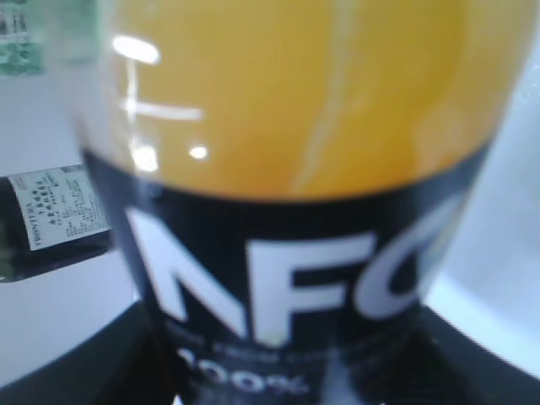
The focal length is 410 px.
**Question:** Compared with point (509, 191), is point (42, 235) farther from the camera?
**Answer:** yes

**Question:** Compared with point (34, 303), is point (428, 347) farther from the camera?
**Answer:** no

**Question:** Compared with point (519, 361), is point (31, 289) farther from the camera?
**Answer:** yes

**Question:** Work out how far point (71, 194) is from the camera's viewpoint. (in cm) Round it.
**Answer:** ~22 cm

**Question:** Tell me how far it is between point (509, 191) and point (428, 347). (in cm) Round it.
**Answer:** ~11 cm

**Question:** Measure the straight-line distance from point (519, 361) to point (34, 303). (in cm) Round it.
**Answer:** ~49 cm

